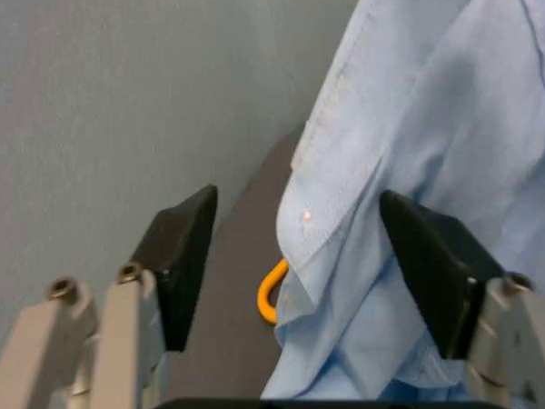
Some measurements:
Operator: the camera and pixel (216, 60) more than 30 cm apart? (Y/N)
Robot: Y.
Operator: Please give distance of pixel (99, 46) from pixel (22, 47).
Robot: 7.0 cm.
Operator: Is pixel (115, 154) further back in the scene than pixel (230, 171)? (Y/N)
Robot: N.
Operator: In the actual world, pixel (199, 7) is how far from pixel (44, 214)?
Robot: 29.4 cm.
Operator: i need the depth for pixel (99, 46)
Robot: 32.5 cm.
